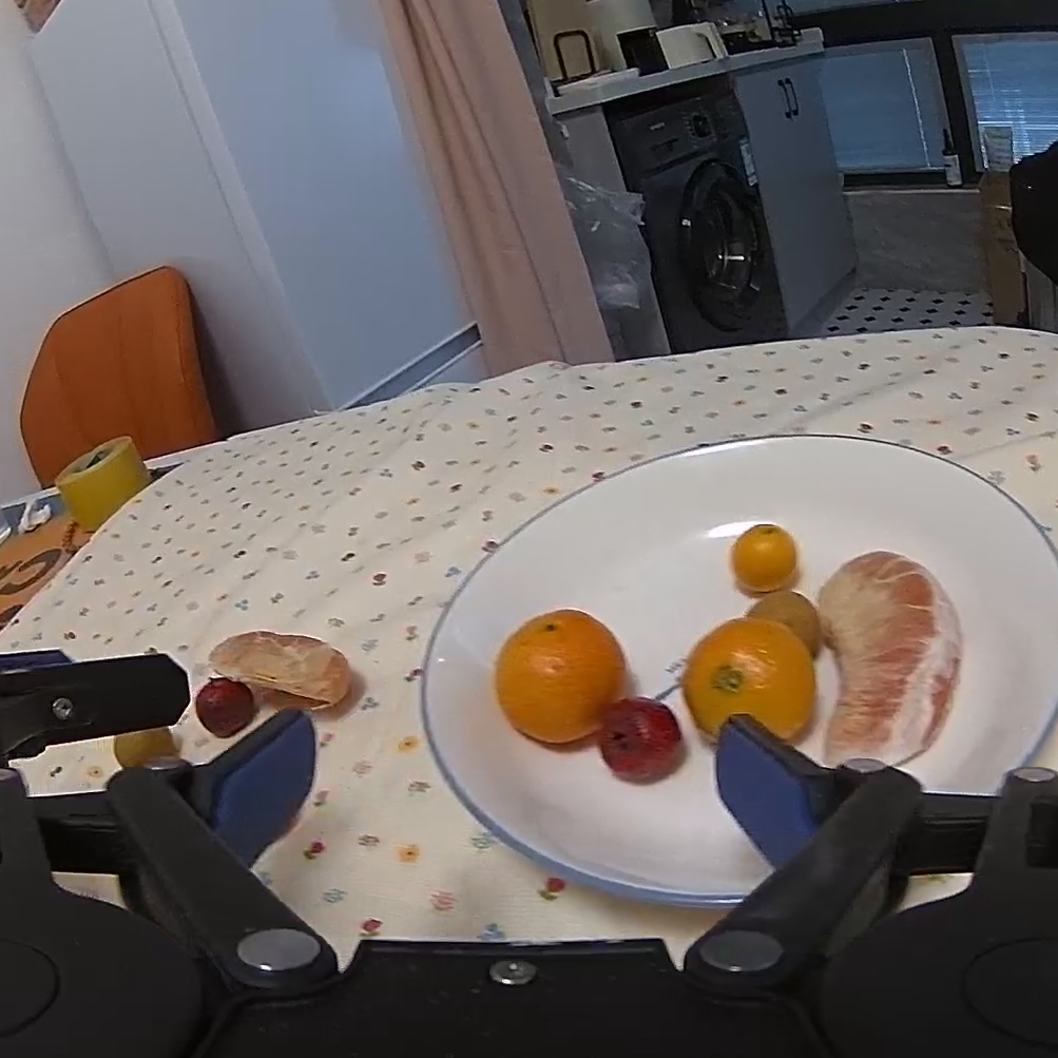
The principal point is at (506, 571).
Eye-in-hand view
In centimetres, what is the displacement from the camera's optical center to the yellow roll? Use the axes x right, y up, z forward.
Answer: (-33.3, 5.2, 59.3)
